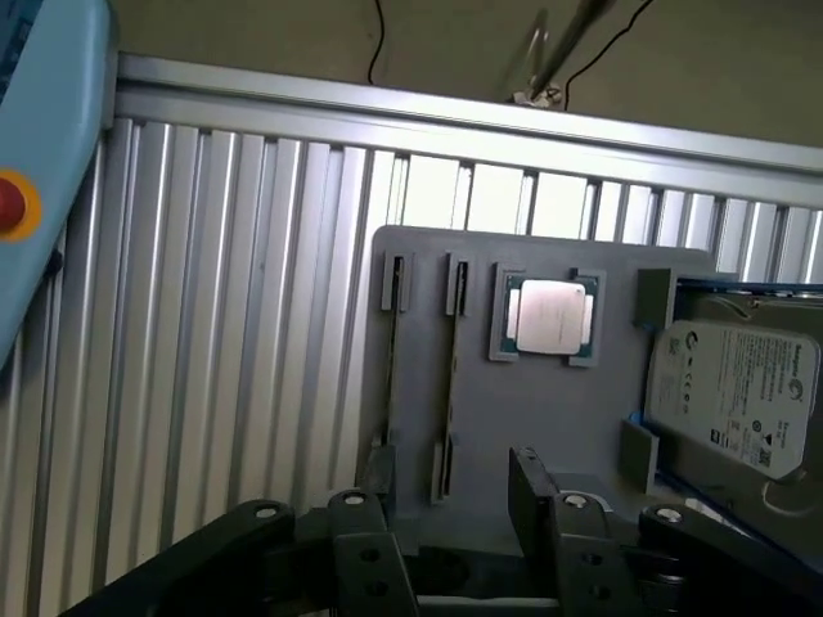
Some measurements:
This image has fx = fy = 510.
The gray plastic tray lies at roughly 30 centimeters from the camera.
